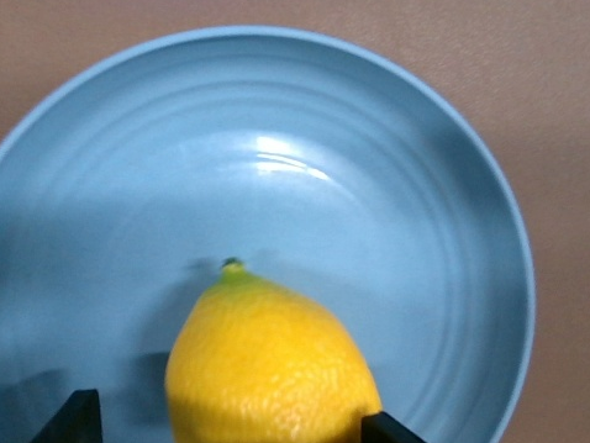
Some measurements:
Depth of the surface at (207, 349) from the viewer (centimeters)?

13.8 cm, roughly.

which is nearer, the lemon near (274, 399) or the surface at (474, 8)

The lemon near (274, 399) is closer.

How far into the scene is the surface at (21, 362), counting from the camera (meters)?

The depth is 0.157 m.

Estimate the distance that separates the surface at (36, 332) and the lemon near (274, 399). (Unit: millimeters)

Best guess: 89 mm.

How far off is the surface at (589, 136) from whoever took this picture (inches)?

That's 7.5 in.

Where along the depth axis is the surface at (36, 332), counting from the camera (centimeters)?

Close to 15.8 cm.

